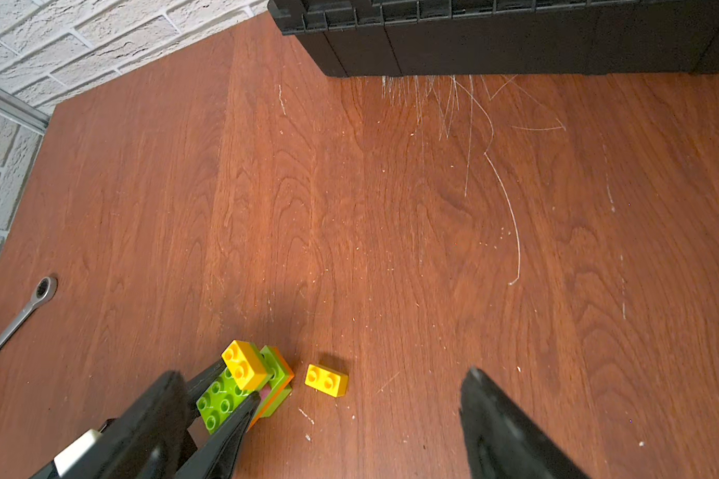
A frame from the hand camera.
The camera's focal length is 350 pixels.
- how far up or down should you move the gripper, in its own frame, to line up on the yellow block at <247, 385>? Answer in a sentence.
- You'd move 168mm down.
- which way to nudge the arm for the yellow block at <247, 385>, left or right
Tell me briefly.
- Left!
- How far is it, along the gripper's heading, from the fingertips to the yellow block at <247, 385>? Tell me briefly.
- 124mm more.
